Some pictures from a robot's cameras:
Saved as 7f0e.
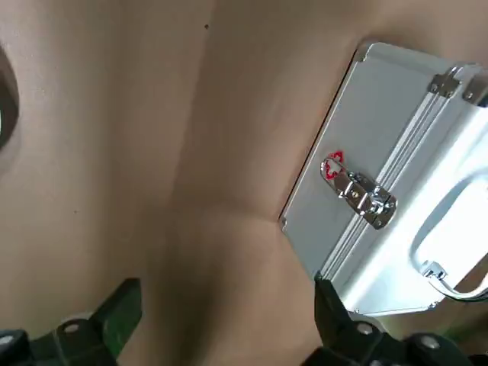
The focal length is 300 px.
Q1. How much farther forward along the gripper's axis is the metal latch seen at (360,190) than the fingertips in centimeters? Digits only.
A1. 12

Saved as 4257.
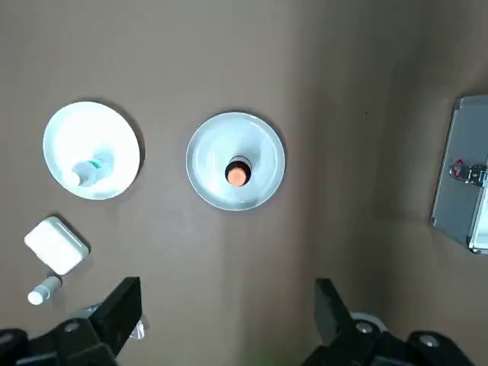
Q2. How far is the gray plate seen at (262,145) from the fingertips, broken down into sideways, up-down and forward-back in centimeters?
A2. right by 3, then up by 8, then forward by 41

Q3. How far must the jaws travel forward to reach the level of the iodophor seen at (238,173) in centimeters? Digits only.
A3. 32

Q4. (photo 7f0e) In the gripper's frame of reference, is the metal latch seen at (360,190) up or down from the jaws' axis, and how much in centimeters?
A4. up by 3

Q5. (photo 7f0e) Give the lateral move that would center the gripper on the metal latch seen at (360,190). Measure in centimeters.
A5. right by 11

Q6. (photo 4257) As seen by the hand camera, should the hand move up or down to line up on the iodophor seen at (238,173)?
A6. up

